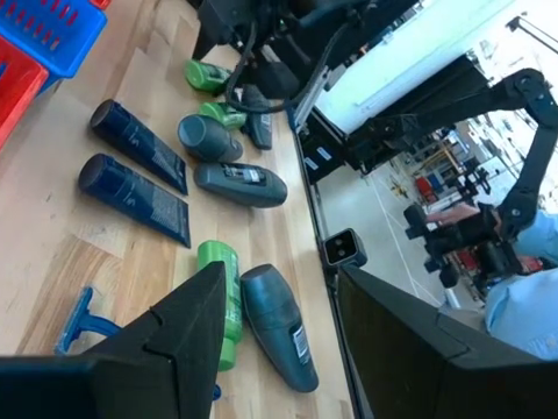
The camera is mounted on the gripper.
### If the image were rotated 180 degrees, which side of the dark blue tube at (109,180) would the green Pert tube at (215,250) be on, left or right?
left

### If the dark blue tube at (109,180) switched sides relative to the gripper, would it end up on the camera's right?
yes

